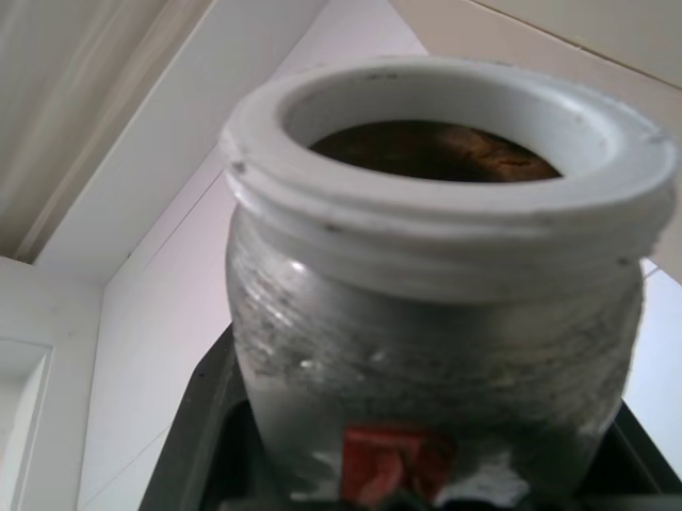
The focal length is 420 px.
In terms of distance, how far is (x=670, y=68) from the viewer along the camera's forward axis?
8.15 inches

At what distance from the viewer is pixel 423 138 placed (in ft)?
0.22

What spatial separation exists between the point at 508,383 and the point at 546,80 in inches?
1.79

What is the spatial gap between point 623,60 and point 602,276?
0.25 metres

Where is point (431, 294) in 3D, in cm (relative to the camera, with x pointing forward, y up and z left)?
(5.4, -0.5, -1.2)

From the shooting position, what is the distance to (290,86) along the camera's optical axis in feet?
0.21

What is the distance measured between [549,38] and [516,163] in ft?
0.98

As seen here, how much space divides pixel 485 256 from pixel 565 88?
0.03 m

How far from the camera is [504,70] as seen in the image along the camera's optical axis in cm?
6.2

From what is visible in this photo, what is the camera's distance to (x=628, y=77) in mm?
248

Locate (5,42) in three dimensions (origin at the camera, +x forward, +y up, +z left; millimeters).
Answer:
(928, 484, 750)

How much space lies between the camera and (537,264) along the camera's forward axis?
0.177 feet

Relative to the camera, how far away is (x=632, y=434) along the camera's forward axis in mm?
66

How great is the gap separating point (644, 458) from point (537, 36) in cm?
33.7

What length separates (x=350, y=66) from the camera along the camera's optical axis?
62 mm

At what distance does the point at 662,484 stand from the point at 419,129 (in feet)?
0.21

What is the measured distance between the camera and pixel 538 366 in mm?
57

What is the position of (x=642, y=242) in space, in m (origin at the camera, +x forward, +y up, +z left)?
(0.061, 0.002, -0.044)
